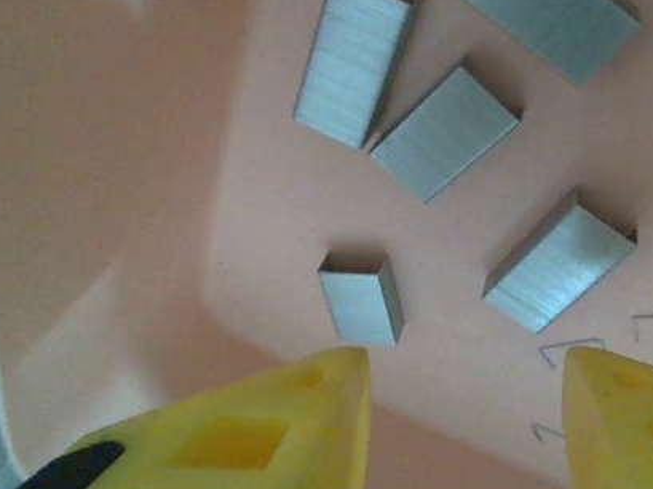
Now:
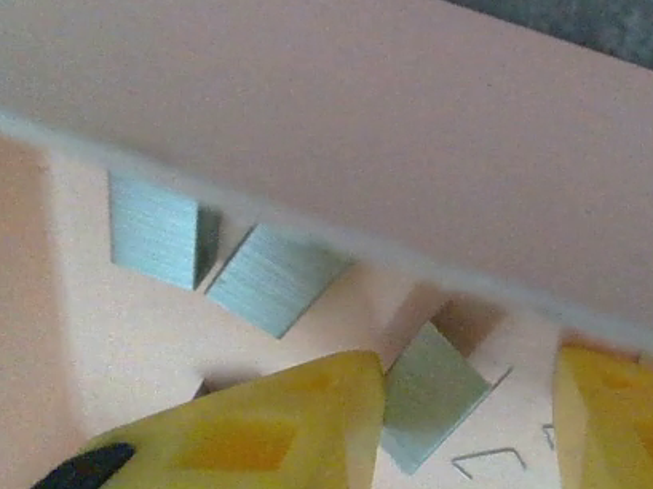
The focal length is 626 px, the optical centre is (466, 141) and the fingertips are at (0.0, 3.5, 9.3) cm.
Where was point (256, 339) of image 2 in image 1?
[399, 205]
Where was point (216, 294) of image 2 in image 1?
[380, 154]
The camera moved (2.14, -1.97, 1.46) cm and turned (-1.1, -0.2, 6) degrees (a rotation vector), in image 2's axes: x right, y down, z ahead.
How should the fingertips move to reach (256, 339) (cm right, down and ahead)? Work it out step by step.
In image 1: (399, 205)
Lens distortion: small
Without the rotation = (399, 205) rotated by (1.1, 0.2, -6) degrees = (408, 199)
Disparity in x = 408 - 256 = 152 px
Pixels from centre = 408 - 466 = -58 px
Depth = (focal length × move right - pixels from centre × move ahead) / disparity = (626 × 2.14 - (-58) × 1.46) / 152 = (1339.64 - (-84.68)) / 152 = 1424.32 / 152 = 9.4 cm
Right of the camera = (x - centre x) × depth / focal length = (256 - 466) × 9.4 / 626 = -3.2 cm
Down from the camera = (y - centre y) × depth / focal length = (339 - 141) × 9.4 / 626 = 3.0 cm
Offset = (right, down, depth) - fingertips = (-3.2, 3.0, 9.4) - (0.0, 3.5, 9.3) = (-3.2, -0.5, 0.1) cm
Between the fingers? maybe
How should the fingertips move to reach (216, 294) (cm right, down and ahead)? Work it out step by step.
In image 1: (380, 154)
Lens distortion: small
Without the rotation = (380, 154) rotated by (1.1, 0.2, -6) degrees = (383, 151)
Disparity in x = 383 - 216 = 167 px
Pixels from centre = 383 - 466 = -83 px
Depth = (focal length × move right - pixels from centre × move ahead) / disparity = (626 × 2.14 - (-83) × 1.46) / 167 = (1339.64 - (-121.18)) / 167 = 1460.82 / 167 = 8.7 cm
Right of the camera = (x - centre x) × depth / focal length = (216 - 466) × 8.7 / 626 = -3.5 cm
Down from the camera = (y - centre y) × depth / focal length = (294 - 141) × 8.7 / 626 = 2.1 cm
Offset = (right, down, depth) - fingertips = (-3.5, 2.1, 8.7) - (0.0, 3.5, 9.3) = (-3.5, -1.4, -0.6) cm
Between the fingers? maybe
